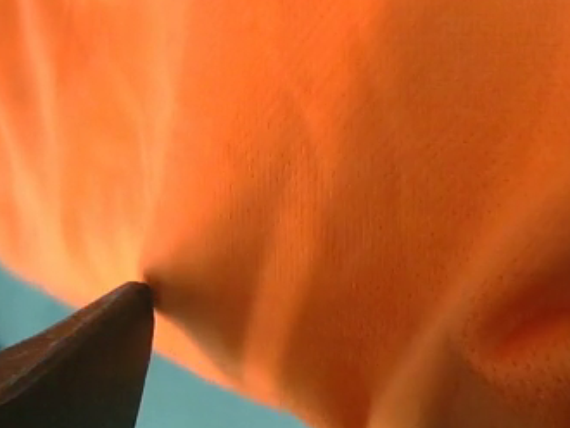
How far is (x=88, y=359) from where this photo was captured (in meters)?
0.111

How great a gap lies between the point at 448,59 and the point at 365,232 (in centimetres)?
2.9

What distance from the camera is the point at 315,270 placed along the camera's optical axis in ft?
0.363

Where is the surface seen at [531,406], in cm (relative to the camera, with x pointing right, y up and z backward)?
(3.2, -2.5, -8.6)

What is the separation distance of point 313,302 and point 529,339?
0.124 ft

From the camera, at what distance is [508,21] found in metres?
0.090

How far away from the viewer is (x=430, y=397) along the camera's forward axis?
0.095 m

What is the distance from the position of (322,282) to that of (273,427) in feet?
0.437

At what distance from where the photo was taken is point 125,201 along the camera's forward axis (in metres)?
0.155

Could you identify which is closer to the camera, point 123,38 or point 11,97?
point 123,38

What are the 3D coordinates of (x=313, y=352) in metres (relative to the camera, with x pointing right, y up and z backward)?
(0.005, -0.023, -0.114)

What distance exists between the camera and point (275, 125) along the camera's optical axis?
0.113 metres

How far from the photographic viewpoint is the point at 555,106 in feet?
0.285

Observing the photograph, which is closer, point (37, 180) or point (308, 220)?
point (308, 220)

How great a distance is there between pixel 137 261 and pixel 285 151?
0.171ft

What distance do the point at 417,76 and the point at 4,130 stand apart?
0.428ft

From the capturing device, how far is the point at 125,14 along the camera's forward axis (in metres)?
0.151

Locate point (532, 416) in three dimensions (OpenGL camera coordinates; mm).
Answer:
(32, -27, -86)

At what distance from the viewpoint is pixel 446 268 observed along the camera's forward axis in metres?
0.096

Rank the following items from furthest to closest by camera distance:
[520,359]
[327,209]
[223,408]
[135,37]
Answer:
[223,408]
[135,37]
[327,209]
[520,359]

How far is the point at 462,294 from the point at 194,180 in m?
0.056

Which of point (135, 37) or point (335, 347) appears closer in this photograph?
point (335, 347)

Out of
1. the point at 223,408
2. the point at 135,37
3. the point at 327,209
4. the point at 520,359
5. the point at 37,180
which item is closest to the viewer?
the point at 520,359
